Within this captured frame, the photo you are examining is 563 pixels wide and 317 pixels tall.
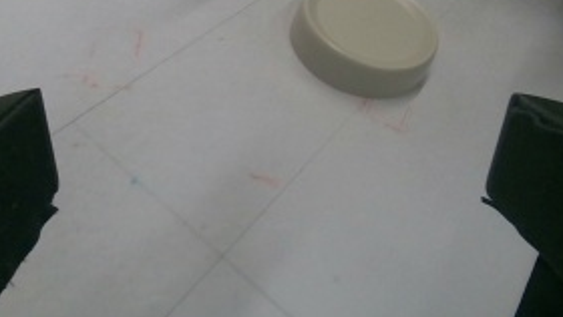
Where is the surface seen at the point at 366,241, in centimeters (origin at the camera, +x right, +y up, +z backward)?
(3.7, -3.6, -19.5)

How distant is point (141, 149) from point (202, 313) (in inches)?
3.03

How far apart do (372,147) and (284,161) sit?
49mm

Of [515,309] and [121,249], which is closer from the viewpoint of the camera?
[121,249]

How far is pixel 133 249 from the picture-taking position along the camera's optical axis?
16.7cm

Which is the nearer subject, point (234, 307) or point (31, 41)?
point (234, 307)

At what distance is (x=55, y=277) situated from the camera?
0.154 m

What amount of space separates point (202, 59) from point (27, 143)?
0.554 ft

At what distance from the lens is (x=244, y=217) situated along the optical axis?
187mm

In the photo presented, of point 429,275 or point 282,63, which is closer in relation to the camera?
point 429,275

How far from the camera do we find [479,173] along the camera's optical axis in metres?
0.234

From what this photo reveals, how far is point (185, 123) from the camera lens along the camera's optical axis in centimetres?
20.6

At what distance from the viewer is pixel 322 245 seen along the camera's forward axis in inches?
7.45

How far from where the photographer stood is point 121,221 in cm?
17.2

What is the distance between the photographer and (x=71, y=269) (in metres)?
0.157

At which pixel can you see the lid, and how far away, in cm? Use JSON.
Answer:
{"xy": [362, 37], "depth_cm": 24.1}

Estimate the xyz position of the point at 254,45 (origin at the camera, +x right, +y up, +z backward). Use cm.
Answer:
(-1.6, 6.5, -24.6)
